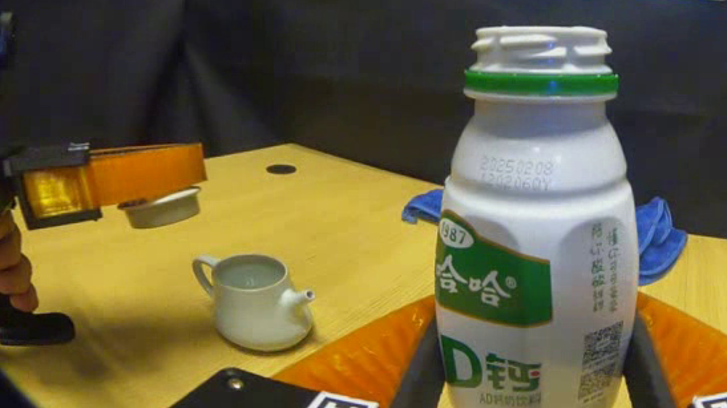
Relative to the table at [343, 251], pixel [279, 172] is further back by 308 mm.
In camera coordinates, pixel [429, 266] has a depth of 450 mm.
Pixel [279, 172] and pixel [556, 255] are 745 mm apart.
Taking depth into account, pixel [560, 231] and the table at [343, 251] are 417 mm apart.
Of the two, pixel [560, 231] and pixel [324, 282], the one nearest the camera is pixel [560, 231].
